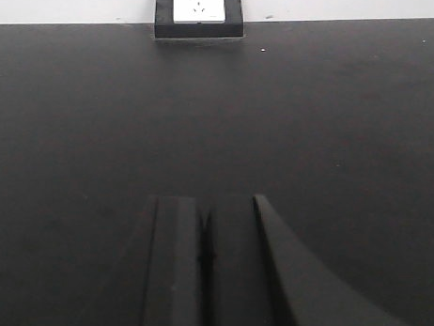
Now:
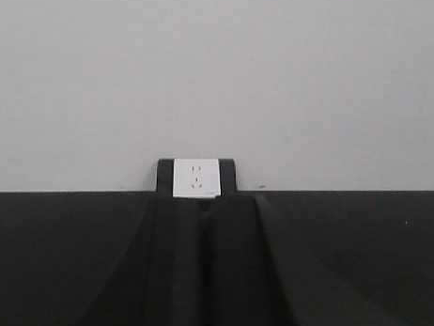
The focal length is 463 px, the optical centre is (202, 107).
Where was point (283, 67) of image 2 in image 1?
out of view
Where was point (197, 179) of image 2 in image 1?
[199, 4]
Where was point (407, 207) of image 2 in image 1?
[424, 29]
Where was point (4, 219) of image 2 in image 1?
out of view
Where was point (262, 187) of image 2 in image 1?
[269, 17]
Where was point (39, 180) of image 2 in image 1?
[30, 10]
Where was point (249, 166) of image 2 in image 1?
out of view
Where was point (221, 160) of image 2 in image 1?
out of view
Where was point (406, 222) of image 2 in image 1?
[423, 41]
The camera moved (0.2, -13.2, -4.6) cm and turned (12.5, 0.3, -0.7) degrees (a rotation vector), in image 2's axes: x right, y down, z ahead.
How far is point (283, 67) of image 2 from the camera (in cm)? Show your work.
Same point in image 1: out of view, so can't triangulate
Depth by eye: about 85.0 cm
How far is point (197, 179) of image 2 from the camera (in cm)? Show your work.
Same point in image 1: (199, 4)
Lens distortion: small
Without the rotation = (199, 4) rotated by (-12.5, -0.3, 0.7) degrees = (197, 107)
Disparity in y = 107 - 179 = -72 px
Pixels from centre = 107 - 107 = 0 px
Depth = (focal length * move down - pixels from centre * move ahead) / disparity = (463 * (-13.2) - 0 * (-4.6)) / (-72) = (-6111.6 - 0) / (-72) = -6111.6 / (-72) = 84.9 cm
